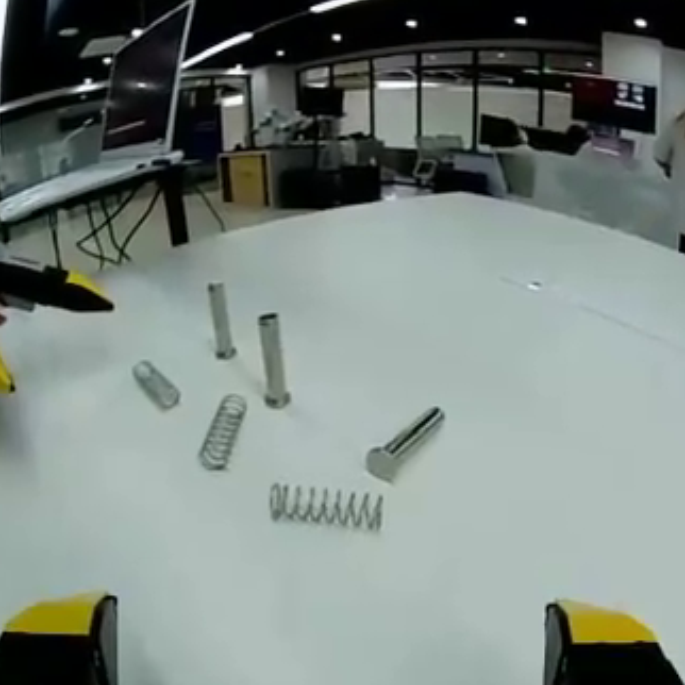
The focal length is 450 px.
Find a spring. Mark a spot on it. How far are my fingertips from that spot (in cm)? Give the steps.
Where the fingertips would meet: pixel (333, 615), depth ~ 12.5 cm
Spring: pixel (326, 505), depth ~ 21.2 cm
Forward = object depth - fingertip depth = 21.2 - 12.5 = 8.7 cm
Right of the fingertips ~ -0.1 cm
Down from the fingertips ~ -1.6 cm
Straight-line distance = sqrt(forward**2 + right**2 + down**2) = sqrt(8.7**2 + (-0.1)**2 + (-1.6)**2) = 8.8 cm
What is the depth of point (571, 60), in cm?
321.8
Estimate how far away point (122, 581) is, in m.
0.176
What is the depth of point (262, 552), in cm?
19.0
